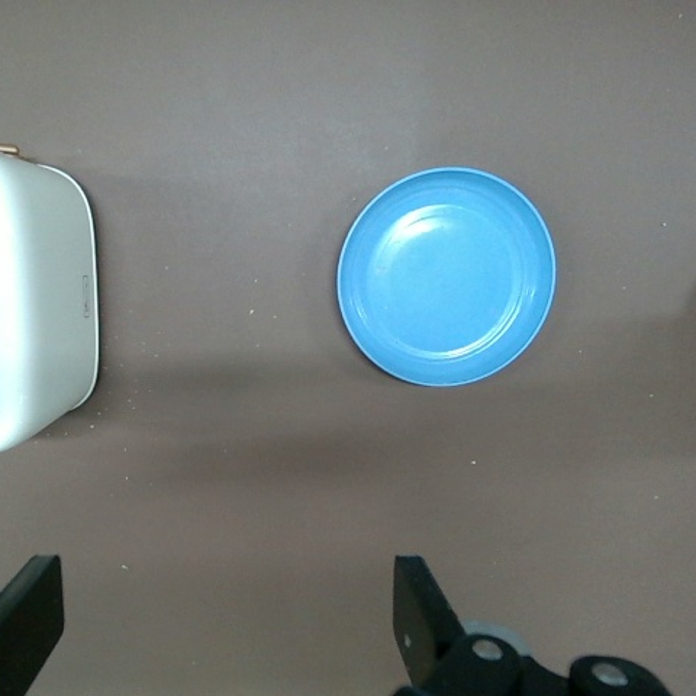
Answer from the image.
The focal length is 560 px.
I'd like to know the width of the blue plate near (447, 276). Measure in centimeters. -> Approx. 20.1 cm
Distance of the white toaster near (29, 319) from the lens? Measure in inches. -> Approx. 15.6 in
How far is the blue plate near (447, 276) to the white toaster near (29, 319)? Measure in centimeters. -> Approx. 36.6 cm
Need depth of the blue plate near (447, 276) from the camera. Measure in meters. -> Approx. 0.528 m
